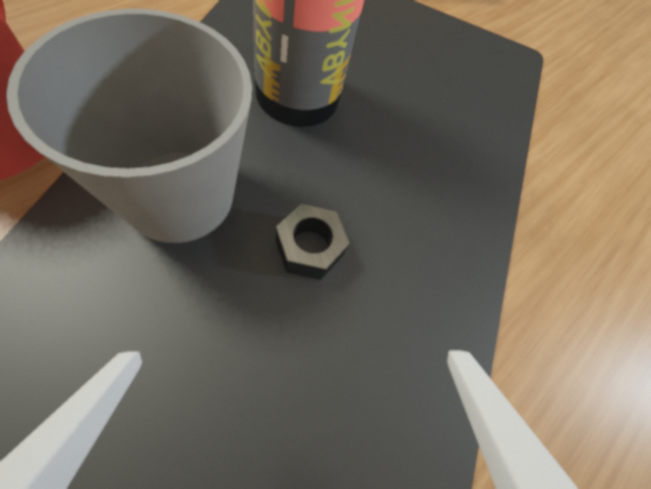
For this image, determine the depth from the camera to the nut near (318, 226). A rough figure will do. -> Approximately 20 centimeters.
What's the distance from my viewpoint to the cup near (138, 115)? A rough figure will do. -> That's 18 centimeters.
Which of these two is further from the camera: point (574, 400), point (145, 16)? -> Farther: point (574, 400)
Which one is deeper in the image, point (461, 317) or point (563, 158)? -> Point (563, 158) is farther.
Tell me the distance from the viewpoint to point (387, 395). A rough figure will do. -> I'd estimate 18 centimeters.
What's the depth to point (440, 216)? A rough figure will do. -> Its depth is about 22 centimeters.
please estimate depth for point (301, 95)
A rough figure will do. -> It's roughly 21 centimeters from the lens.
